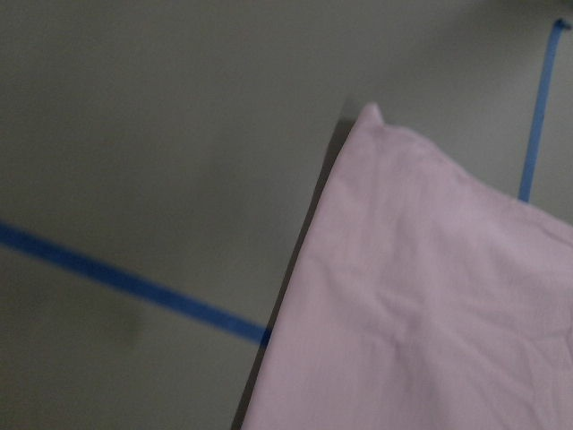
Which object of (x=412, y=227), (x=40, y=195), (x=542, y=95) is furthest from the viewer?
(x=542, y=95)

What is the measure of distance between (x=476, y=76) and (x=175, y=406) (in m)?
0.298

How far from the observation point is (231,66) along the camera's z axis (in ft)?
0.816

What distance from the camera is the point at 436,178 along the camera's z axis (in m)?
0.278

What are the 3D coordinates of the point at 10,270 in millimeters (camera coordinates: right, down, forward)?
(-126, 24, 189)

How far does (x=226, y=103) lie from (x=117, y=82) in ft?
0.195

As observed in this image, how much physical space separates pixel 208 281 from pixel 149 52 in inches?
5.23

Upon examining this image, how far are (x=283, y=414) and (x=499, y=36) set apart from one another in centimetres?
31.9

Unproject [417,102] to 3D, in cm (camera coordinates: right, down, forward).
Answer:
(9.0, -7.9, 28.7)

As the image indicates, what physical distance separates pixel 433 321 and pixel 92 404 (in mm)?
190

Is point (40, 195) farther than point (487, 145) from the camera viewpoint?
No

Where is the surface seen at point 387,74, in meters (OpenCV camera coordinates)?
(0.068, -0.097, 0.284)

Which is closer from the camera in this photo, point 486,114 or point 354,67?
point 354,67

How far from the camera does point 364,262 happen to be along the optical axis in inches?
9.71

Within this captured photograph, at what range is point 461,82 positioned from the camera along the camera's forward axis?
0.304 meters

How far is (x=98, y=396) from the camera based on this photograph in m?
0.190

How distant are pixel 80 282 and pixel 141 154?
7.1 cm

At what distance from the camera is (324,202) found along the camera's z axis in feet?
0.811

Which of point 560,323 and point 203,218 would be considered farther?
point 560,323

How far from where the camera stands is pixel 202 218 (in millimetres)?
223

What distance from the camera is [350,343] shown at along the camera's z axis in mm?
233

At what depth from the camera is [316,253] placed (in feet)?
0.779

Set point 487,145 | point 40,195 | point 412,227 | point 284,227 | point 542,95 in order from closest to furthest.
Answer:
1. point 40,195
2. point 284,227
3. point 412,227
4. point 487,145
5. point 542,95
